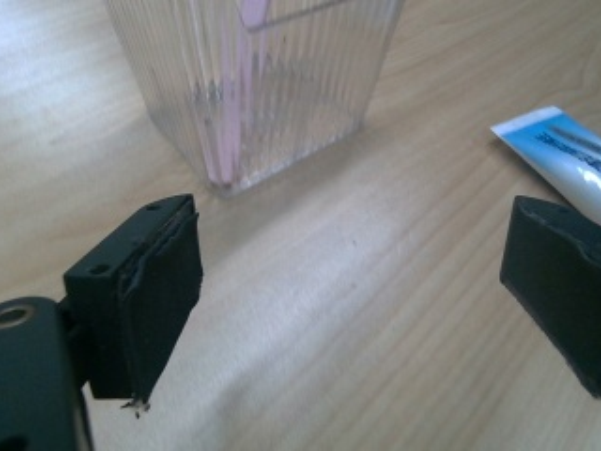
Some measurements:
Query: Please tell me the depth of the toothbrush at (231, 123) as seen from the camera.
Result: 168 mm
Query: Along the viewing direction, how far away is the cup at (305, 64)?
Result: 165 mm
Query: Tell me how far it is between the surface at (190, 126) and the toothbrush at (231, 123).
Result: 23 mm
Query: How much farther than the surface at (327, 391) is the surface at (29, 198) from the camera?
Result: 39 mm
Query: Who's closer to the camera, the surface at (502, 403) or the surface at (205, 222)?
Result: the surface at (502, 403)
